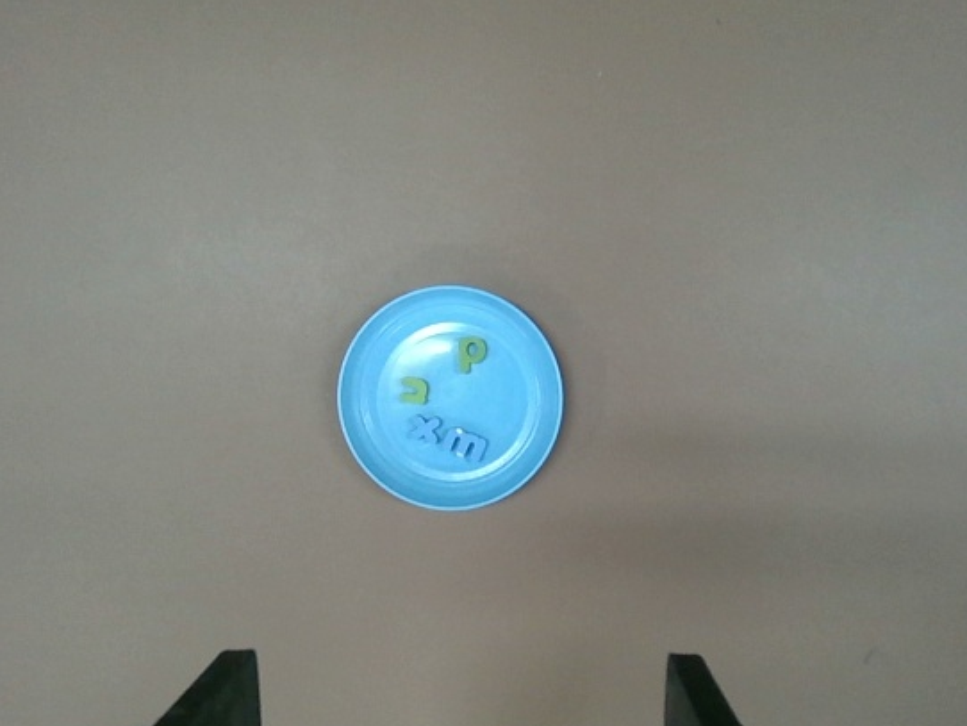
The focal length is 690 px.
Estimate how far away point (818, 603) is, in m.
0.66
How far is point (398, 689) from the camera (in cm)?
67.7
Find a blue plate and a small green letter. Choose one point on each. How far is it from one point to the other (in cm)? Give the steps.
Blue plate: pixel (450, 387), depth ≈ 63.0 cm
Small green letter: pixel (473, 348), depth ≈ 62.4 cm
Gap across the image ≈ 4.1 cm
Depth gap = 63.0 - 62.4 = 0.6 cm
Distance = sqrt(gap across the image^2 + depth gap^2) = sqrt(4.1^2 + 0.6^2) = 4.1 cm
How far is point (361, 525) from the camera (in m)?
0.65
